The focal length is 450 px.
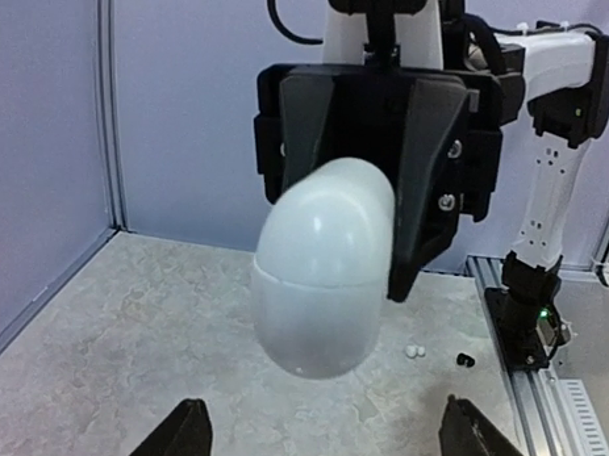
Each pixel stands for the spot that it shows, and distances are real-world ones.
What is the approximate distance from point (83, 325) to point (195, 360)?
0.190m

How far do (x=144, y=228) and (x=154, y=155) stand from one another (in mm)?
175

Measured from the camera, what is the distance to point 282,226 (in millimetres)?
76

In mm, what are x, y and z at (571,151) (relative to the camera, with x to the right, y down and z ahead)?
(314, -85, 457)

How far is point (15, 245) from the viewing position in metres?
0.606

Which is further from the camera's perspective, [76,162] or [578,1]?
[76,162]

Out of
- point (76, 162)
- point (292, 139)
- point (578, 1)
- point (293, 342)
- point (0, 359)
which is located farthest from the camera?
point (76, 162)

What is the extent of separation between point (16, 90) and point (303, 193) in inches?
26.42

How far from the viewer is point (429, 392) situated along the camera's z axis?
1.792ft

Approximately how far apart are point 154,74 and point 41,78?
226mm

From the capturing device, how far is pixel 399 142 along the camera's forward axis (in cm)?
16.7

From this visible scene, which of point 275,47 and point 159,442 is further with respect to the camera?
point 275,47

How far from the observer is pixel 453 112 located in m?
0.139

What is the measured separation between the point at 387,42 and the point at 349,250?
12.0cm

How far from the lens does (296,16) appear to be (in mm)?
688

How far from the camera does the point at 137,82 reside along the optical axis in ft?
2.575

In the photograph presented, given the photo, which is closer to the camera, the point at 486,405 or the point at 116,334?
the point at 486,405

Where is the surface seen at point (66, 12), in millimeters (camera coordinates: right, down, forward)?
(-409, -356, 624)

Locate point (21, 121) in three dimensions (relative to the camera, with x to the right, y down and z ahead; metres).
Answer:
(-0.437, -0.155, 0.582)

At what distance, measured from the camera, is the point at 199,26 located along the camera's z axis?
2.361 feet

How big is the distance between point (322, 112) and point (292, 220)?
8.4cm

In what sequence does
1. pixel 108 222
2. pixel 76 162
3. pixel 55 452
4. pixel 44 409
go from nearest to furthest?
pixel 55 452 → pixel 44 409 → pixel 76 162 → pixel 108 222

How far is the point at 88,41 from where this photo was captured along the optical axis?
709 millimetres
